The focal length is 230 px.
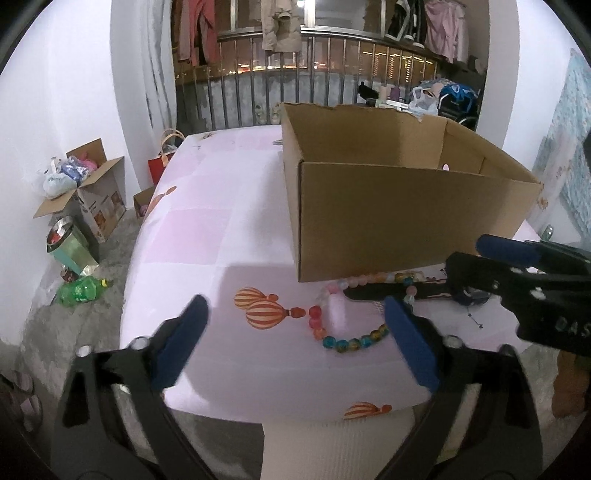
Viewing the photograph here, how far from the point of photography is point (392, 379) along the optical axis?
13.6cm

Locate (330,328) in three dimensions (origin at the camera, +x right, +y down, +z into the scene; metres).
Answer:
(0.026, 0.073, 0.169)

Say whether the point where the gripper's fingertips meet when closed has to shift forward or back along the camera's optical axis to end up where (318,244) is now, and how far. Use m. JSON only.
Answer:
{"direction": "forward", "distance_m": 0.043}

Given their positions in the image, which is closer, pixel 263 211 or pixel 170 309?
pixel 170 309

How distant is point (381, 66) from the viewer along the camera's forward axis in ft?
5.640

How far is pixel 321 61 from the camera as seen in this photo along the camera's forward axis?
172.6 cm

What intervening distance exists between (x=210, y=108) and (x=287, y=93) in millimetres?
810

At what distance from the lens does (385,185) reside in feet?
0.462

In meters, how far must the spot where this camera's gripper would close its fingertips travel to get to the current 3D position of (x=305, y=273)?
0.065

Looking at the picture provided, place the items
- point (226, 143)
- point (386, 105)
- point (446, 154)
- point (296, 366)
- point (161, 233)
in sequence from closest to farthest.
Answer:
point (296, 366), point (161, 233), point (446, 154), point (226, 143), point (386, 105)

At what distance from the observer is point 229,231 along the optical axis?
0.832ft

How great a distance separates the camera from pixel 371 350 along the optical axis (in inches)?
6.11

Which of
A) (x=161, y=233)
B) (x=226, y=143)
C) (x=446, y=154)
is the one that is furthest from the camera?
(x=226, y=143)

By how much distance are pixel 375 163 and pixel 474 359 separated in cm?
36.3

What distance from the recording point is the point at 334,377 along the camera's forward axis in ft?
0.463

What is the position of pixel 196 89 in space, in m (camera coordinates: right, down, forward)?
(-1.036, -1.498, 1.792)

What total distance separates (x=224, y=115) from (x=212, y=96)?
25.4 cm

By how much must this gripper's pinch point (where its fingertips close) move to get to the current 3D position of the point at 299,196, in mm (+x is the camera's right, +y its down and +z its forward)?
(1, -60, 13)

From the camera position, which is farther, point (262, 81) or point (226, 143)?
point (262, 81)

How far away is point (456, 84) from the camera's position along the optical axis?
114.1 cm

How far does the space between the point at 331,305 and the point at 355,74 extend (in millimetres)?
2405

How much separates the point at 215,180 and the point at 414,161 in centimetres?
35.1

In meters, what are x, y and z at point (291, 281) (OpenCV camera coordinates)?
(-0.006, 0.041, 0.205)

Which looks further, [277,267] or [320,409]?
[277,267]

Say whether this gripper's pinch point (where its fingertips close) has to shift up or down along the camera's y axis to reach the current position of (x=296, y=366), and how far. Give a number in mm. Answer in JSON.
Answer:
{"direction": "down", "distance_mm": 61}

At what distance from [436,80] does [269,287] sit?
2.087 meters

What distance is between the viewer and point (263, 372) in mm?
144
